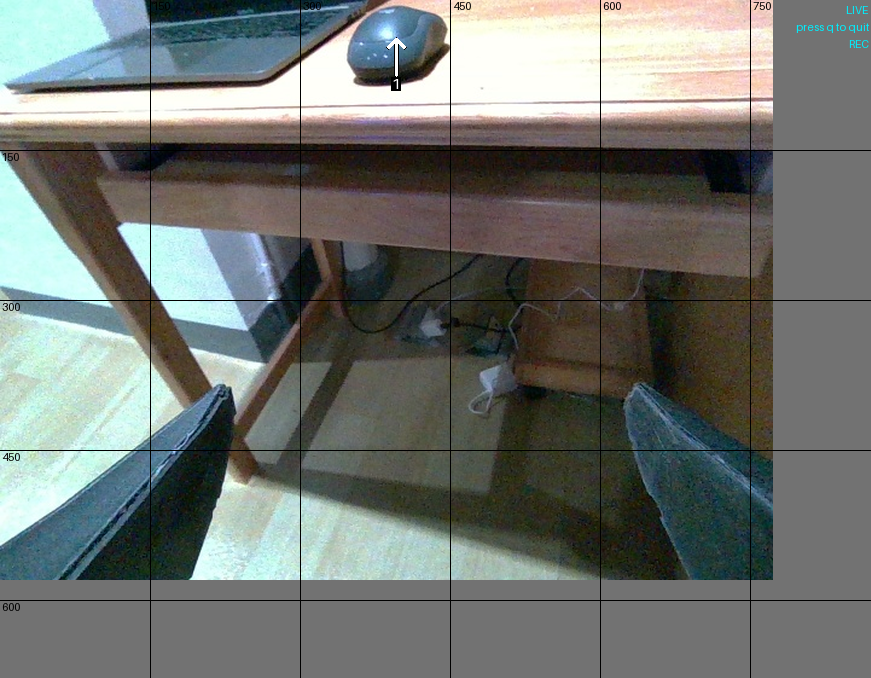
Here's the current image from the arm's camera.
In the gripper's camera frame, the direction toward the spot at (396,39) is up.
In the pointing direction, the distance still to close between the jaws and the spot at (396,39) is 26.3 cm.
